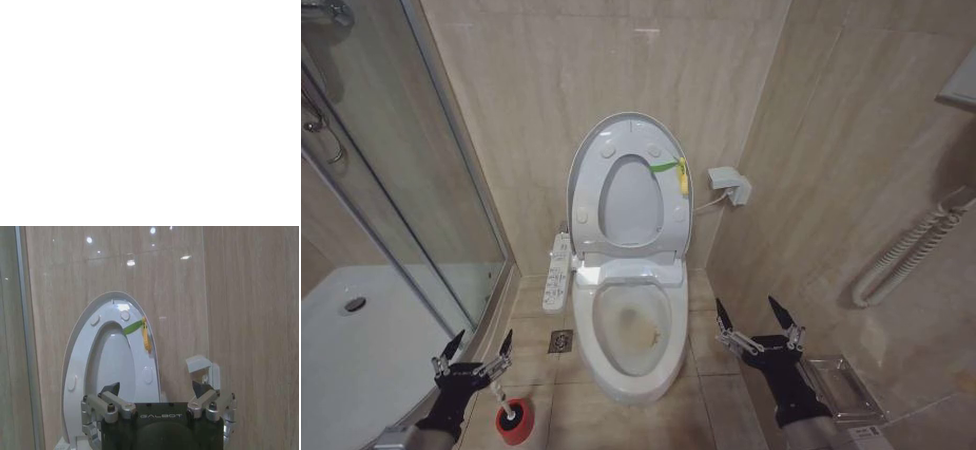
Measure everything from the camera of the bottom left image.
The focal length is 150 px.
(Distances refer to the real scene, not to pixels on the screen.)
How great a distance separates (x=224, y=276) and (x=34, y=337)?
1.10 meters

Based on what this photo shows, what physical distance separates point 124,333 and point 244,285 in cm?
44.2

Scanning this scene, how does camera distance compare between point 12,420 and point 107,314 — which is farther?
point 12,420

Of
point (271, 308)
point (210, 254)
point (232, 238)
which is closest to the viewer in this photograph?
point (271, 308)

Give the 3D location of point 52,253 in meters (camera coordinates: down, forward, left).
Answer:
(-0.403, 0.931, 0.614)

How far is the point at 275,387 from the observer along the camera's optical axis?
0.38m

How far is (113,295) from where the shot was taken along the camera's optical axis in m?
0.68

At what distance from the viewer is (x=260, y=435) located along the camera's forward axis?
0.44 metres

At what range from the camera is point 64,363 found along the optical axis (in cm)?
61.8

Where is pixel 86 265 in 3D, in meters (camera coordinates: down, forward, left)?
(-0.341, 0.916, 0.391)

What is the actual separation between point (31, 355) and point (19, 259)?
442mm

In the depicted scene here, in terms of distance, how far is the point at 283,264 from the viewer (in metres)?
0.34

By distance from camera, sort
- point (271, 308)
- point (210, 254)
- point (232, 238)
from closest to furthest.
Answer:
point (271, 308)
point (232, 238)
point (210, 254)

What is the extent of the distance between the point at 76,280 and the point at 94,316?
40.2 centimetres

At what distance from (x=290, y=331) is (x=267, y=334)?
70mm

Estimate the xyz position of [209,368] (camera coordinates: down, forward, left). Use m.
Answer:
(0.105, 0.735, -0.285)

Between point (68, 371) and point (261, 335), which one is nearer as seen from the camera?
point (261, 335)

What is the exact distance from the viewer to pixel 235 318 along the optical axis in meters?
0.55

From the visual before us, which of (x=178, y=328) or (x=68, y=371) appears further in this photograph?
(x=178, y=328)

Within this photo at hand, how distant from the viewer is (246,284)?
0.48m

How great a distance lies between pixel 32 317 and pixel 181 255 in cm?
96.4

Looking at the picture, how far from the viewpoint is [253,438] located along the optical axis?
472mm

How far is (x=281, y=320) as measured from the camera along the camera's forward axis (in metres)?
0.35
